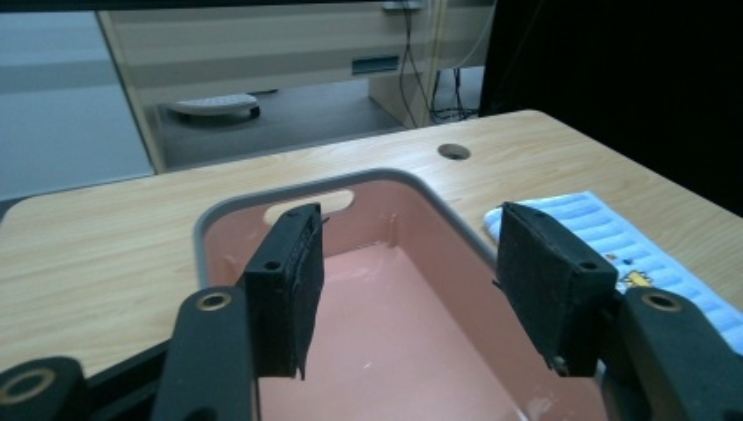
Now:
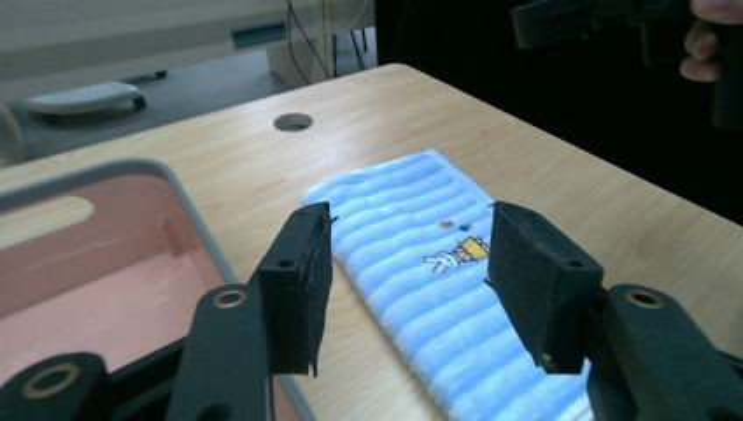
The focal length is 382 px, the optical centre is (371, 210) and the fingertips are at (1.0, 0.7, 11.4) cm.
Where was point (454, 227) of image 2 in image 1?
[618, 260]
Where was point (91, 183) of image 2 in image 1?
[362, 182]
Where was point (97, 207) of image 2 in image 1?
[354, 200]
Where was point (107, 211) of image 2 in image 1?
[360, 204]
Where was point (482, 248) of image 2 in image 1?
[646, 280]
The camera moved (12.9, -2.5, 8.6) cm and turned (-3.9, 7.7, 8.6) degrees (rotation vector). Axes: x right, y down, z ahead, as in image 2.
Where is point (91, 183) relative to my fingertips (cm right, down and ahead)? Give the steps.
Same point in image 1: (362, 182)
Lens distortion: small
Corrected for the turn = (362, 182) rotated by (3.9, -7.7, -8.6) degrees = (304, 161)
Shift in x = 304 - 91 = 213 px
Pixels from centre = 304 - 371 = -67 px
Depth = (focal length * move right - pixels from centre * move ahead) / shift = (382 * 12.9 - (-67) * 8.6) / 213 = (4927.8 - (-576.2)) / 213 = 5504 / 213 = 25.8 cm
Right of the camera ≈ -19.1 cm
Down from the camera ≈ -1.9 cm
From the fingertips = (right, down, depth) - fingertips = (-19.1, -1.9, 25.8) - (1.0, 0.7, 11.4) = (-20.1, -2.6, 14.4) cm
Between the fingers? no
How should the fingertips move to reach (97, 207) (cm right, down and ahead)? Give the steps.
Same point in image 1: (354, 200)
Lens distortion: small
Corrected for the turn = (354, 200) rotated by (3.9, -7.7, -8.6) degrees = (299, 180)
Shift in x = 299 - 97 = 202 px
Pixels from centre = 299 - 371 = -72 px
Depth = (focal length * move right - pixels from centre * move ahead) / shift = (382 * 12.9 - (-72) * 8.6) / 202 = (4927.8 - (-619.2)) / 202 = 5547 / 202 = 27.5 cm
Right of the camera ≈ -20.0 cm
Down from the camera ≈ -0.2 cm
From the fingertips = (right, down, depth) - fingertips = (-20.0, -0.2, 27.5) - (1.0, 0.7, 11.4) = (-21.0, -0.9, 16.1) cm
Between the fingers? no
